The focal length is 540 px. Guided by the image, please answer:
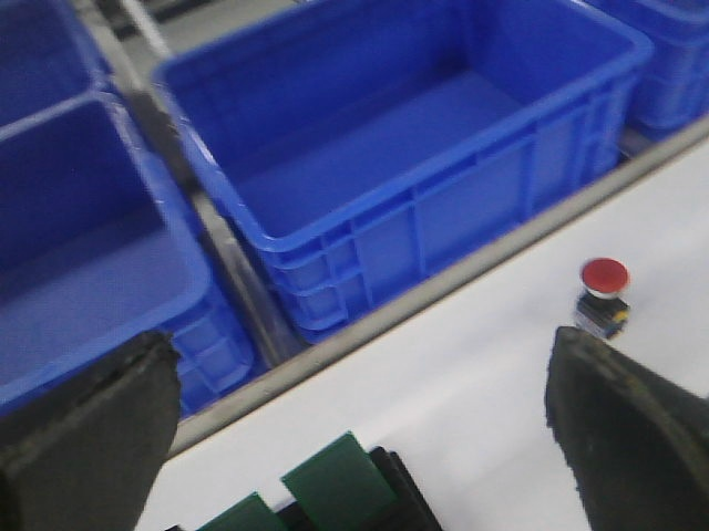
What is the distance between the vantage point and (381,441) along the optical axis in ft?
1.583

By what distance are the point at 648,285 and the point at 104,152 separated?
1.969ft

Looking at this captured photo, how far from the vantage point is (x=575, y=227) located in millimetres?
609

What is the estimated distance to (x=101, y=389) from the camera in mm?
79

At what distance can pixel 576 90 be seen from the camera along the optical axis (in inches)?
19.01

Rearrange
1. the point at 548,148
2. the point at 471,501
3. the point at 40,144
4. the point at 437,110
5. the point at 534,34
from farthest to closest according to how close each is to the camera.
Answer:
the point at 437,110 > the point at 534,34 > the point at 40,144 > the point at 548,148 > the point at 471,501

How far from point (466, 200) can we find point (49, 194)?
47.4 cm

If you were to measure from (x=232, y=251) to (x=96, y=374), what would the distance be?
0.557m

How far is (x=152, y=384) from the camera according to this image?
9.1 cm

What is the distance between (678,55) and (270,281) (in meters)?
0.481

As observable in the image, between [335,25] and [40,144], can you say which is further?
[335,25]

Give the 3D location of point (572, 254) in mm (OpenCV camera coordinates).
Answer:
(231, 15, 583)

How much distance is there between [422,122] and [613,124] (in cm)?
24.6

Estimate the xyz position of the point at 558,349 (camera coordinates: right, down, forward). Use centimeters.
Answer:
(3.6, 1.9, 9.8)

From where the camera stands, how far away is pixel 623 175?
2.019 ft

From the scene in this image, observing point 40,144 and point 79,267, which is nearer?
point 40,144

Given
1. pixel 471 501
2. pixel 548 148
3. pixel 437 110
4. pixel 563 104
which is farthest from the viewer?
pixel 437 110

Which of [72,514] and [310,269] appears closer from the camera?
[72,514]

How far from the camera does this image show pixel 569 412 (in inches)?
3.72

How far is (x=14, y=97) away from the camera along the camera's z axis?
32.06 inches

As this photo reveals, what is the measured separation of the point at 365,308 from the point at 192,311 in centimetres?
18.5

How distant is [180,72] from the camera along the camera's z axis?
2.003 ft

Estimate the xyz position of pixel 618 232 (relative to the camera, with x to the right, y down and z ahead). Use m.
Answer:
(0.284, -0.009, 0.591)
